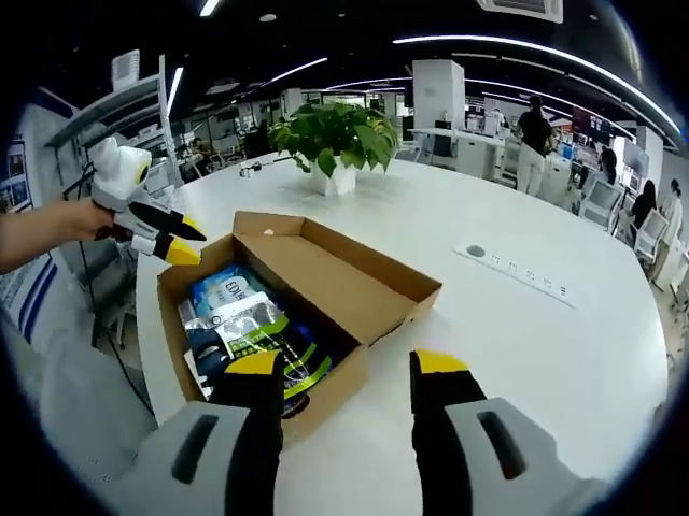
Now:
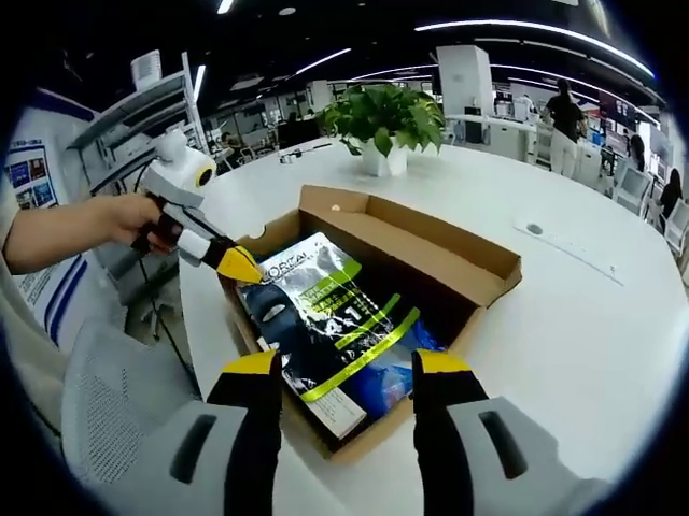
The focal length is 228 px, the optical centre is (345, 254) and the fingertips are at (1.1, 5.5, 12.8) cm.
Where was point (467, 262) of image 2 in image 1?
[387, 289]
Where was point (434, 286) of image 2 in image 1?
[326, 320]
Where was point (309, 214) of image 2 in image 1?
[238, 241]
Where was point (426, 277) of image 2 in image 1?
[320, 312]
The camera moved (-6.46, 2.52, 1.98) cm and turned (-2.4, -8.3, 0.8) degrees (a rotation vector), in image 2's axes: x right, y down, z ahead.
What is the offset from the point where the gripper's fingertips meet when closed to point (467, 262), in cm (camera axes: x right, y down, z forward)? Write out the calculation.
Same point in image 1: (387, 289)
Lens distortion: too large to triangulate
Estimated depth ≈ 28.4 cm
Right of the camera ≈ 17.0 cm
Down from the camera ≈ 1.2 cm
From the fingertips = (right, down, depth) - fingertips = (17.0, 1.2, 28.4) - (1.1, 5.5, 12.8) = (15.9, -4.3, 15.6) cm
Is that point where the fingertips would close? no
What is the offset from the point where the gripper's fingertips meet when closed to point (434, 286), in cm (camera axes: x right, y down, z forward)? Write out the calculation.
Same point in image 1: (326, 320)
Lens distortion: too large to triangulate
Estimated depth ≈ 18.6 cm
Right of the camera ≈ 7.7 cm
Down from the camera ≈ 2.8 cm
From the fingertips = (right, down, depth) - fingertips = (7.7, 2.8, 18.6) - (1.1, 5.5, 12.8) = (6.6, -2.7, 5.8) cm
Is that point where the fingertips would close? no
